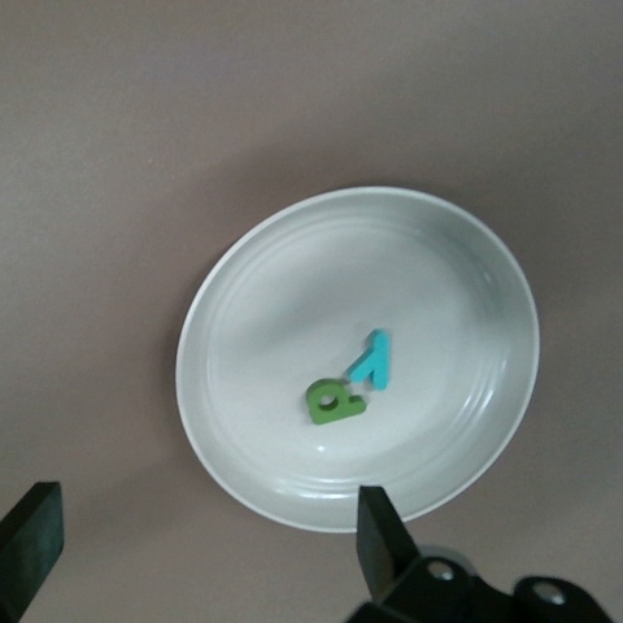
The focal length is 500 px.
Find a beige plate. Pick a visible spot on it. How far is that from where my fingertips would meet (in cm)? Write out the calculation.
Where the fingertips would meet: at (214, 496), depth ~ 16.4 cm
Beige plate: at (219, 299), depth ~ 26.6 cm
Ahead = object depth - fingertip depth = 26.6 - 16.4 = 10.2 cm
Right of the fingertips ~ -0.4 cm
Down from the fingertips ~ -6.7 cm
Distance = sqrt(ahead**2 + right**2 + down**2) = sqrt(10.2**2 + (-0.4)**2 + (-6.7)**2) = 12.2 cm
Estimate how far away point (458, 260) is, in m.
0.270
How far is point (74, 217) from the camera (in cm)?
26.2
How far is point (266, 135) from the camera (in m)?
0.257
